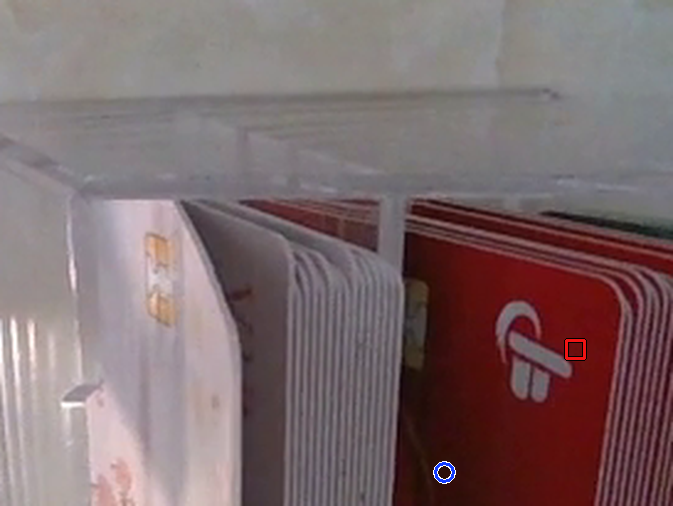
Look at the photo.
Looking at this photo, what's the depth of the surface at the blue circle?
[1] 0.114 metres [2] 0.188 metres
[1] 0.114 metres
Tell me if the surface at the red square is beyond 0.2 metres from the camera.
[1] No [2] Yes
[1] No
